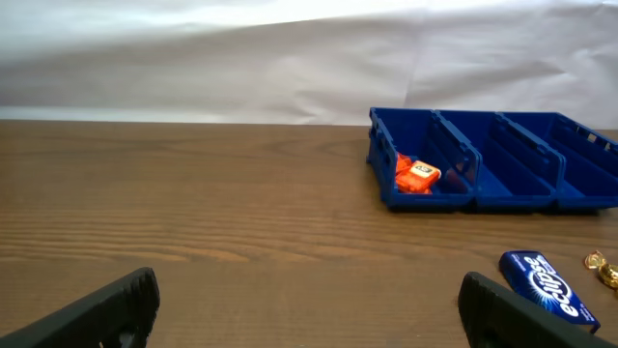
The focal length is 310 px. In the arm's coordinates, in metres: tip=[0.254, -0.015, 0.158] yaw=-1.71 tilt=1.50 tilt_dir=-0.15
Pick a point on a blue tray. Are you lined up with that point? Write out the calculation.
Blue tray: pixel (522, 201)
Where the gripper would land, going straight down: below the image
Gap right in the image ≈ 0.258 m
Gap up in the image ≈ 0.256 m
Image right, in the arm's axes = (cos(yaw), sin(yaw)) = (cos(-1.71), sin(-1.71)) = (-0.139, -0.990)
Image up, in the arm's axes = (-sin(yaw), cos(yaw)) = (0.990, -0.139)
Move = gap right · image right + gap up · image up = 0.258 · (-0.139, -0.990) + 0.256 · (0.990, -0.139) = (0.218, -0.291) m
Target = tip + move = (0.254, -0.015) + (0.218, -0.291) = (0.472, -0.306) m
Length of the move = √(0.218² + (-0.291)²) = 0.364 m
Lined up (within 0.02 m)? 0.364 ≥ 0.02, so no
